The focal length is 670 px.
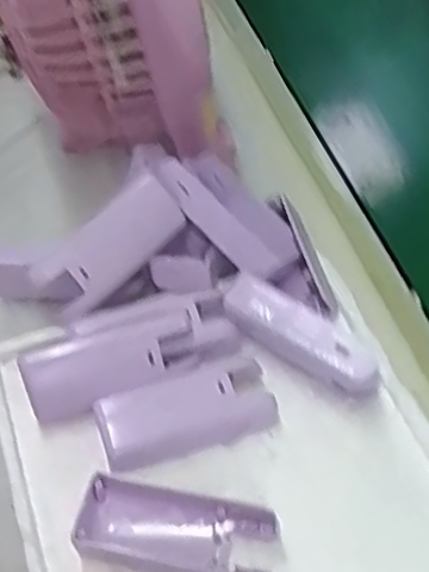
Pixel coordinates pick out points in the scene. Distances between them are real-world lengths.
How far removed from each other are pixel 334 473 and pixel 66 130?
1.208 ft

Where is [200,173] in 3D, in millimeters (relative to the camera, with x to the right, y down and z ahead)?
(-11, -77, 507)

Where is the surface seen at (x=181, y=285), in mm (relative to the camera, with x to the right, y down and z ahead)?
(-23, 2, 481)

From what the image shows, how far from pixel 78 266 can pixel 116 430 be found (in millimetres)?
110

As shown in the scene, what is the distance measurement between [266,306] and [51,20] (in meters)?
0.223

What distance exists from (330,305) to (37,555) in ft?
0.760

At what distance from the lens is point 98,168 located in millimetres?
623

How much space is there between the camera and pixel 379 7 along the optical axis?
1.400 metres

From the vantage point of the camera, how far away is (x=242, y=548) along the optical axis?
1.204ft

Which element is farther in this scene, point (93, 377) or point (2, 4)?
point (2, 4)

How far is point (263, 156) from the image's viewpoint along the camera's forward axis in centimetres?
64.4

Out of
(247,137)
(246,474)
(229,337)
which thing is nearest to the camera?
(246,474)

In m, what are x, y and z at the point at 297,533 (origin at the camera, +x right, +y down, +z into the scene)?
(0.049, 0.146, 0.381)

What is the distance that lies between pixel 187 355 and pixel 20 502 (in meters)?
0.136

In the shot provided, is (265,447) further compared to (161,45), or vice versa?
(161,45)

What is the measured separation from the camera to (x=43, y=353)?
415 millimetres

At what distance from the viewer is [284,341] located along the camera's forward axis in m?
0.413

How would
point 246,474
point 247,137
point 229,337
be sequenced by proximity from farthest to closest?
point 247,137 > point 229,337 > point 246,474

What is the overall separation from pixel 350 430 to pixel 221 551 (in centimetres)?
11.6

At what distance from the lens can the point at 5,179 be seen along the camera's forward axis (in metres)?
0.599

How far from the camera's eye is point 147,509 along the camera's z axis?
0.380m

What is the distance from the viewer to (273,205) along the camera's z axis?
1.576 ft
